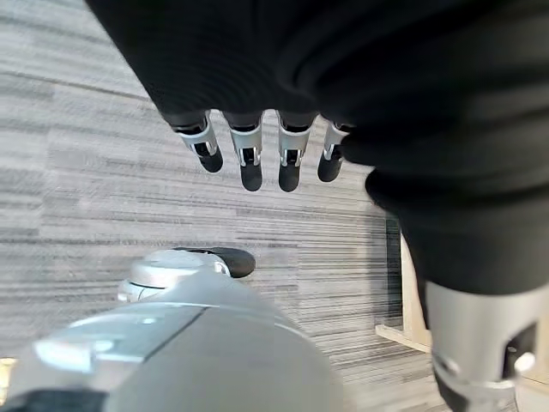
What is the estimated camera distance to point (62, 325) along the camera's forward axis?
0.49 metres

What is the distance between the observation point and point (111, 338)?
11.0 centimetres

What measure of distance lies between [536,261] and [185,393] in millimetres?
105

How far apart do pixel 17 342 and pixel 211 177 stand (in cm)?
45.3

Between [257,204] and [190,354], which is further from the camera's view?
[257,204]

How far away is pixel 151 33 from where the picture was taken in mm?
60

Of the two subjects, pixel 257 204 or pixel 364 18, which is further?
pixel 257 204

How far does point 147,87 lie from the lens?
0.262 ft

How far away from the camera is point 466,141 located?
53mm

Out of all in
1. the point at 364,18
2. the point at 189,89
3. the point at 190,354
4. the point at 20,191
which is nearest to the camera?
the point at 364,18

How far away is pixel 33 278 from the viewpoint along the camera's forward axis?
18.80 inches

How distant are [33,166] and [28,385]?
0.54m

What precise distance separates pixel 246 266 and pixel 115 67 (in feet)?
1.58

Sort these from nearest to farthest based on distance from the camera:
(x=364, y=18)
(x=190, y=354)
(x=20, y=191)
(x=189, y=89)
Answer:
(x=364, y=18) < (x=189, y=89) < (x=190, y=354) < (x=20, y=191)

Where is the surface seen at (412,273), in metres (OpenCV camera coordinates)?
(0.340, 0.133, 0.691)

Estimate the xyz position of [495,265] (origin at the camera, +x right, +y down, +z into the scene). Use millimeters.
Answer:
(50, 10, 62)

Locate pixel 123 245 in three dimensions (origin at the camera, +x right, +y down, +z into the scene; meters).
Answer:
(-0.307, 0.046, 0.528)

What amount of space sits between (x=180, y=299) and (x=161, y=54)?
0.444 ft

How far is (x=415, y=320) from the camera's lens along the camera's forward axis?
26.08 inches

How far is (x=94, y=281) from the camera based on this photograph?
509mm

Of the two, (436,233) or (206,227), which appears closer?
(436,233)

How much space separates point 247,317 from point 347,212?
62.3cm

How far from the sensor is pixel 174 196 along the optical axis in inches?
22.08
